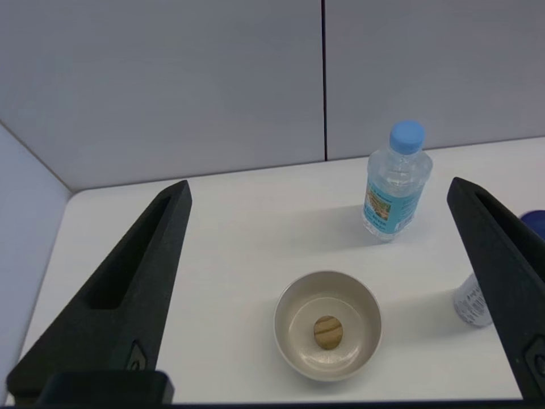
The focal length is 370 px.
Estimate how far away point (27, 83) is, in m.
0.423
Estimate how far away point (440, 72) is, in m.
0.449
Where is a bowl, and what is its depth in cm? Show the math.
Pixel: (359, 342)
Endpoints: (327, 271), (327, 380)
Apparent size = 380 − 271 = 109 px
True size ≈ 11.7 cm
Distance from the camera = focal length × true size / apparent size = 370 × 11.7 / 109 = 39.7 cm
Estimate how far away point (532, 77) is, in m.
0.465
